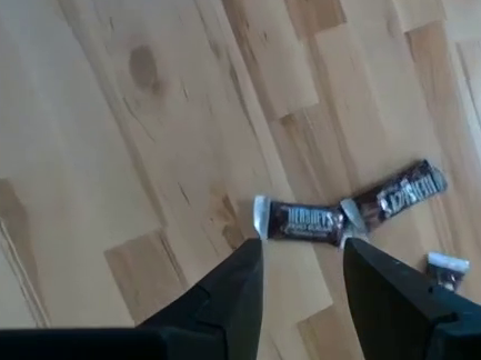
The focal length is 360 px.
Seen from the camera, the dark brown candy bar at 417,183 lies at a depth of twenty-eight centimetres.
